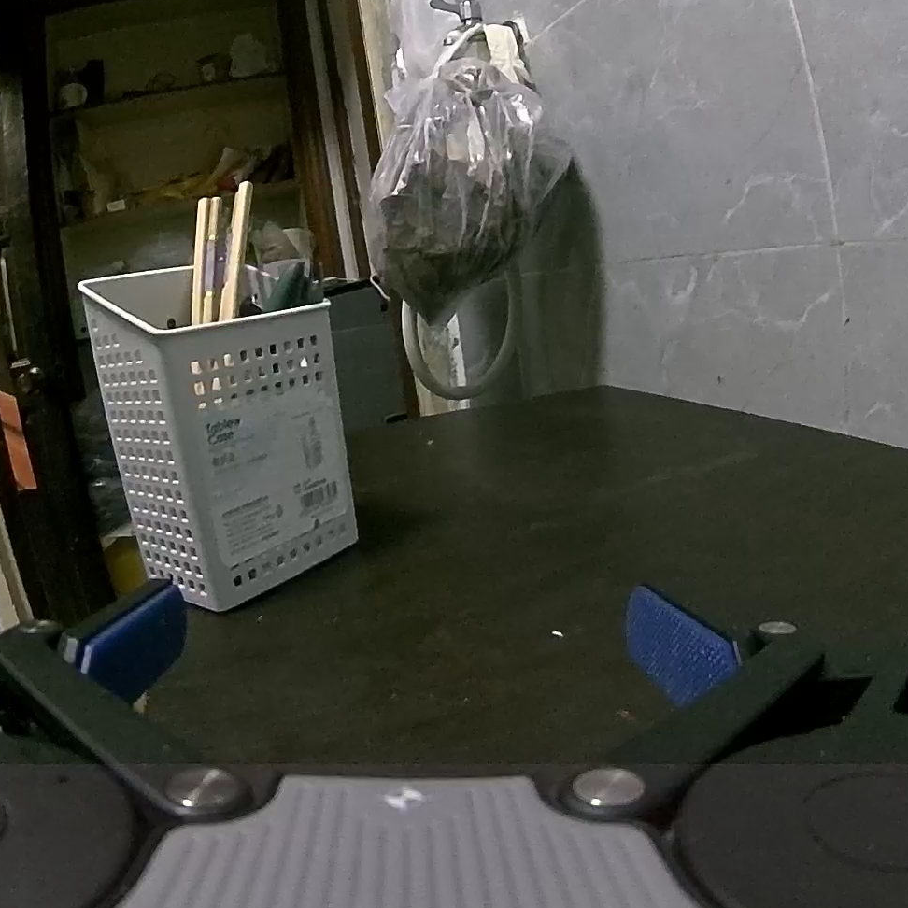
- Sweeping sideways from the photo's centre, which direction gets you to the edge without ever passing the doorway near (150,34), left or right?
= right
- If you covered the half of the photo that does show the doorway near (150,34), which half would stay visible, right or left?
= right
